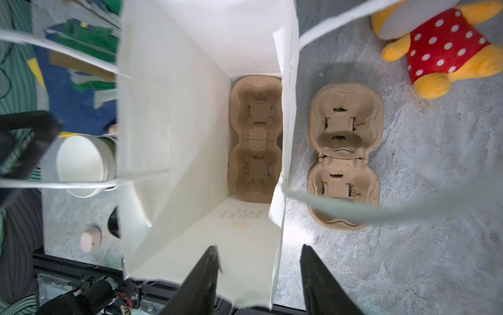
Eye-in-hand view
Query: If arms enter from the left and right edges of the photo and the nearer arm always does the grasp, should the left arm take the brown pulp cup carrier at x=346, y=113?
Result: no
Query: Of the right or left border of the picture, which does the brown pulp cup carrier sit nearer to?
Result: right
